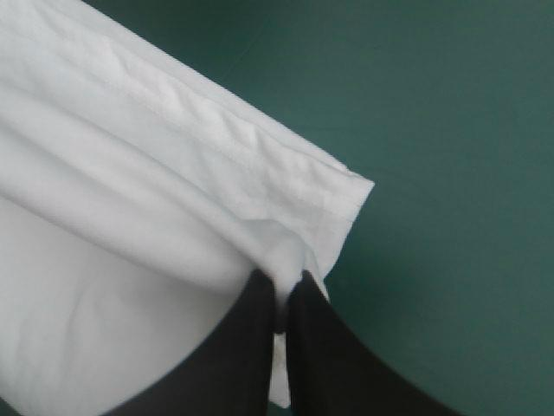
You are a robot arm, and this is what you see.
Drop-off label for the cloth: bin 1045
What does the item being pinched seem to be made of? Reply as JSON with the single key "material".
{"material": "fabric"}
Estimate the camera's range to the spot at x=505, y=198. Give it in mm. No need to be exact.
186 mm.
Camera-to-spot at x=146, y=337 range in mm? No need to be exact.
158 mm.
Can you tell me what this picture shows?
A dark gripper is pinching a folded piece of white cloth over a plain dark green surface.
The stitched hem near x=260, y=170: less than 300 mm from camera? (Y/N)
Y.
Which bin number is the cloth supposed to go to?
The cloth should go to bin 1045.
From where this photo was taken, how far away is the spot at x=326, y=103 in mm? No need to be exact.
197 mm.
